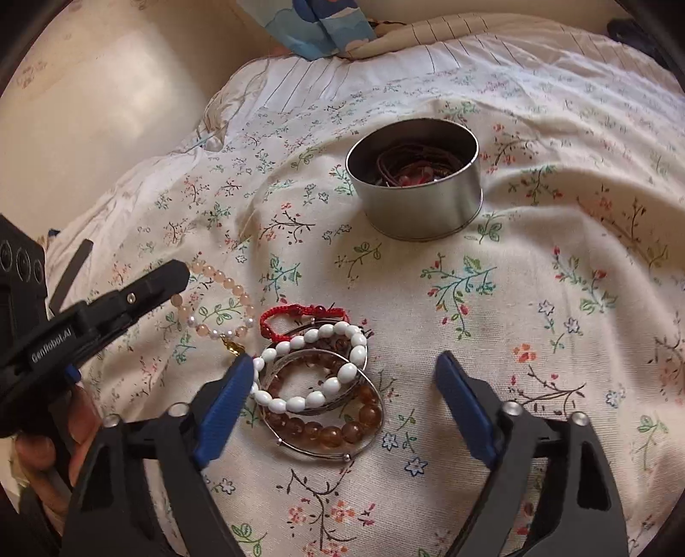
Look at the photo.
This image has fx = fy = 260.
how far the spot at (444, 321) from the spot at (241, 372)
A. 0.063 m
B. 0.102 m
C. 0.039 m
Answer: B.
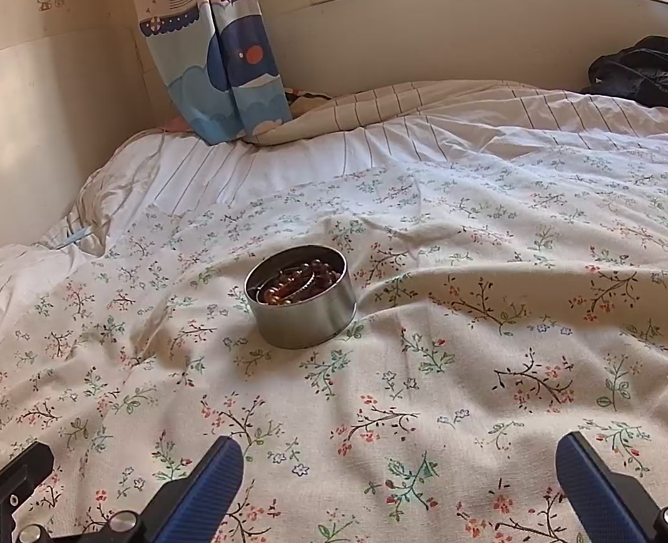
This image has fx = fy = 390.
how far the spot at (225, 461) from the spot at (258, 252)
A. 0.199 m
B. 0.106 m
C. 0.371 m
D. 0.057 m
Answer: C.
